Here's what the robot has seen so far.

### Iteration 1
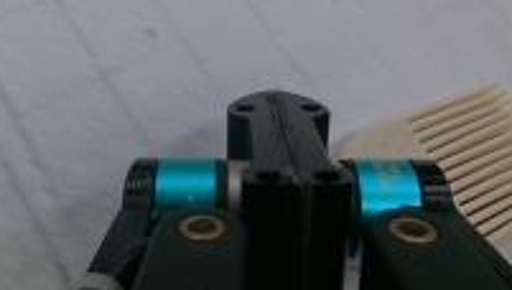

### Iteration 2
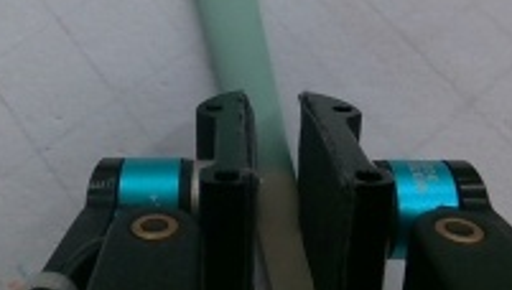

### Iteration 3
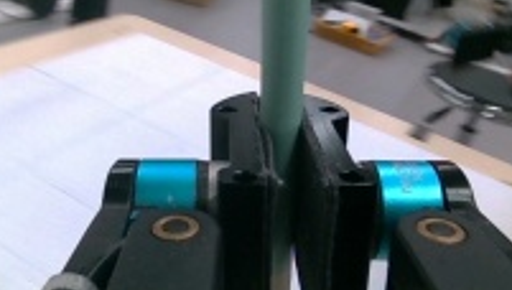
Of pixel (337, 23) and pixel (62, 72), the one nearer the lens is pixel (62, 72).
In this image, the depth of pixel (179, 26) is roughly 2691 millimeters.
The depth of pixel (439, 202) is 82 millimeters.
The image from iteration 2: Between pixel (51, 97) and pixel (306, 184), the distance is 60 millimeters.
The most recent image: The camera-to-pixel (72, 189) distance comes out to 404 millimeters.
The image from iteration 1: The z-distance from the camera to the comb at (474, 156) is 130 millimeters.
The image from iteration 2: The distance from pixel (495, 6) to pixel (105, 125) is 95 millimeters.
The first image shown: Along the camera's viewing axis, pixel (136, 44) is 123 millimeters out.
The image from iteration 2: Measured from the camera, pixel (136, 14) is 124 millimeters away.
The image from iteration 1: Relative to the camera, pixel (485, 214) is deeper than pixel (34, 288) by 24 millimeters.
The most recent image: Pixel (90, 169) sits 429 millimeters from the camera.
